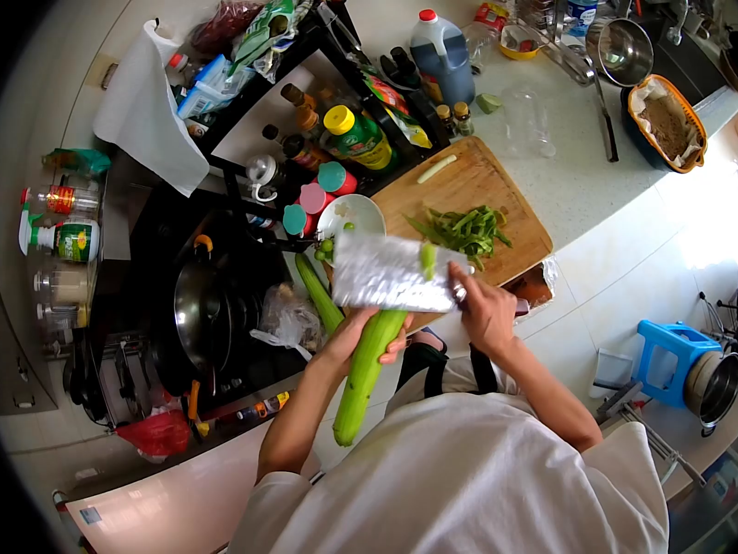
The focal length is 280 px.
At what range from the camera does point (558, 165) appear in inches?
19.82

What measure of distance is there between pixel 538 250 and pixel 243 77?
62.8 cm

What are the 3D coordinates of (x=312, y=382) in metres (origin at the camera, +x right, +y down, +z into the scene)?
(-0.081, 0.146, 0.372)

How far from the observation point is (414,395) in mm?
456

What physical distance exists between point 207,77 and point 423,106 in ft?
1.290

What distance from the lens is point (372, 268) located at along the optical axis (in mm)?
344

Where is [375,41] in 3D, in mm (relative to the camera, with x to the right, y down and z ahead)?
(-2, -556, 499)

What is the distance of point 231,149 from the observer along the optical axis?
0.600 metres

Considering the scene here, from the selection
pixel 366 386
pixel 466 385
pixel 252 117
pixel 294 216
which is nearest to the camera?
pixel 366 386

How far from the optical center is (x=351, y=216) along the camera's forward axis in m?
0.672

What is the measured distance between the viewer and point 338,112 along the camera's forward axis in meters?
0.449

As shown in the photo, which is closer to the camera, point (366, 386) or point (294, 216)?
point (366, 386)

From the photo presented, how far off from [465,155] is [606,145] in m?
0.361

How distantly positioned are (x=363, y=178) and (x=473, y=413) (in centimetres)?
59.0

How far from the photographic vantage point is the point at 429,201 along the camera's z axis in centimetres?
59.8

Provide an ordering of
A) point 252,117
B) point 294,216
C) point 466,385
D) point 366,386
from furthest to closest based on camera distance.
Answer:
point 294,216 > point 252,117 > point 466,385 > point 366,386

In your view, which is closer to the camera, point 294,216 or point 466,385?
point 466,385

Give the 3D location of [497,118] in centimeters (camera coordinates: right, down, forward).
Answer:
(29.4, -37.4, 53.9)

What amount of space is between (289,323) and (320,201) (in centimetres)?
30.7

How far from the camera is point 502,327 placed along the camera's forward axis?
359mm

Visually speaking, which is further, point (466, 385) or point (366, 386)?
point (466, 385)

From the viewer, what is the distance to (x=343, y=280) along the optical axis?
1.062 ft

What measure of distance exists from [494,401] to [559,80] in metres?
0.765
